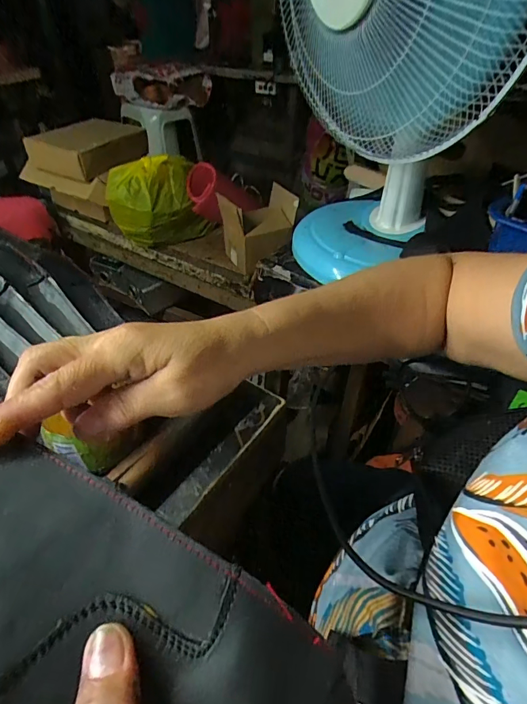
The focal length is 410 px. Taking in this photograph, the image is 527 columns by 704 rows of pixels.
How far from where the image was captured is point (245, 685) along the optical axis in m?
0.15

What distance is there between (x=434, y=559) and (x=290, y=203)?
34.05 inches

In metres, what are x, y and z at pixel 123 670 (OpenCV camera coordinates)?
(-0.048, 0.108, 0.141)

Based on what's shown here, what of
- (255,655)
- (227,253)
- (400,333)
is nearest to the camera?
(255,655)

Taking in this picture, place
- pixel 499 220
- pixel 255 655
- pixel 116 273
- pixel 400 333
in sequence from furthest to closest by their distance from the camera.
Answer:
pixel 116 273
pixel 499 220
pixel 400 333
pixel 255 655

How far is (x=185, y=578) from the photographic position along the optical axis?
0.548 ft

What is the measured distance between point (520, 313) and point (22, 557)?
0.963 feet

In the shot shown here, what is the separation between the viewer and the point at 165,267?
3.820ft

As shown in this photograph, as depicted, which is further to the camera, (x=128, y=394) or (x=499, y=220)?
(x=499, y=220)

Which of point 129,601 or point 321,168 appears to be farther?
point 321,168

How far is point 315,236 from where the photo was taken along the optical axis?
2.298ft

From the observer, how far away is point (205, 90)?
208.7 cm

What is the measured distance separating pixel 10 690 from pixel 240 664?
0.08 metres

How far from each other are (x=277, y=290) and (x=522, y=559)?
56.8 cm

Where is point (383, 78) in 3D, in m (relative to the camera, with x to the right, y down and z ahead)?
(0.132, -0.301, 0.457)

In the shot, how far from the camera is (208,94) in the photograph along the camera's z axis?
82.25 inches

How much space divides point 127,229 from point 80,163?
0.723 feet

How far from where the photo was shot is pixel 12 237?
0.54m

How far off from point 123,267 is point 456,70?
43.75 inches

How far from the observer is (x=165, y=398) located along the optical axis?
0.698 feet

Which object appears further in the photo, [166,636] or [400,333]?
[400,333]

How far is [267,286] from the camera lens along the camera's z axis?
0.73 metres

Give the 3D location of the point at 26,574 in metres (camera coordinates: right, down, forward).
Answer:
(-0.090, 0.084, 0.157)
